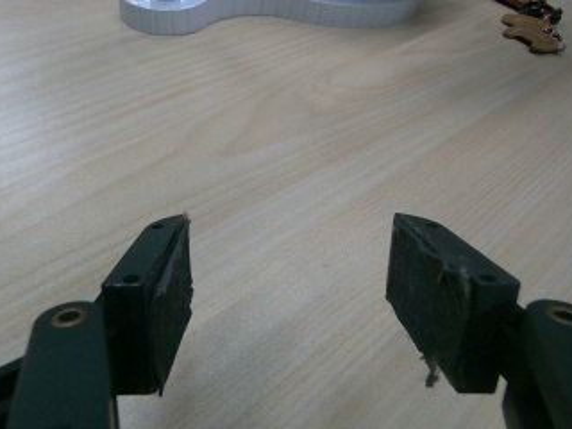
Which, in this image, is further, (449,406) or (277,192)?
(277,192)

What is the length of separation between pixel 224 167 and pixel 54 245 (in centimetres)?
7.5

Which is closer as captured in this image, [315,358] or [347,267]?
[315,358]

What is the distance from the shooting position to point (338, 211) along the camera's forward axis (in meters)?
0.166

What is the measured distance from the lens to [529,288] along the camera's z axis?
15.7 cm

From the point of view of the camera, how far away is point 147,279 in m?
0.068

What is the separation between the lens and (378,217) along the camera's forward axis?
0.551 ft

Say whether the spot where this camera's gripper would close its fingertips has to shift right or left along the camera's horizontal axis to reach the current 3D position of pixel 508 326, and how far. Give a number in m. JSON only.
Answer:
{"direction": "right", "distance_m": 0.037}

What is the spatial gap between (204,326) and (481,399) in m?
0.089

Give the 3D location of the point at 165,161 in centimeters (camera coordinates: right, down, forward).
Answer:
(-5.3, -2.3, 16.8)

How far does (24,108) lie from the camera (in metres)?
0.176

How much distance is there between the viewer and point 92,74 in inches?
7.87

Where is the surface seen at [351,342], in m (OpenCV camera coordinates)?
(0.021, 0.042, 0.130)

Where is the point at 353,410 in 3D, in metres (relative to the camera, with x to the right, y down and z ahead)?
(0.020, 0.058, 0.117)

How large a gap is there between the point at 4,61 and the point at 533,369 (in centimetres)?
25.4

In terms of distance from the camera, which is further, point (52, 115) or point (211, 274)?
point (52, 115)

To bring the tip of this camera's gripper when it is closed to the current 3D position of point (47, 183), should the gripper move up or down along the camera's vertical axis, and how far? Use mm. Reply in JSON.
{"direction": "up", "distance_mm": 20}

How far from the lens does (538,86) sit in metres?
0.264

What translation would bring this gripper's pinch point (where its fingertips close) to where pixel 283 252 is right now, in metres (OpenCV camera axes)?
(-0.003, 0.007, 0.034)

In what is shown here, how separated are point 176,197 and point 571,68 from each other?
0.969 feet

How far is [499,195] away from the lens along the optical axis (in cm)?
18.9

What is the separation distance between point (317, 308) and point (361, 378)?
0.086ft

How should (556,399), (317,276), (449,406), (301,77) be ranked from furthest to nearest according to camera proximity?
(301,77)
(317,276)
(449,406)
(556,399)

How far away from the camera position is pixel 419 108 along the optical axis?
0.226m

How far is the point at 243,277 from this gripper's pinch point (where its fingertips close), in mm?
33

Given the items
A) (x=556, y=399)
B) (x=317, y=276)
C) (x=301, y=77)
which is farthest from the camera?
(x=301, y=77)

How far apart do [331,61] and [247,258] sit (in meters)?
0.156
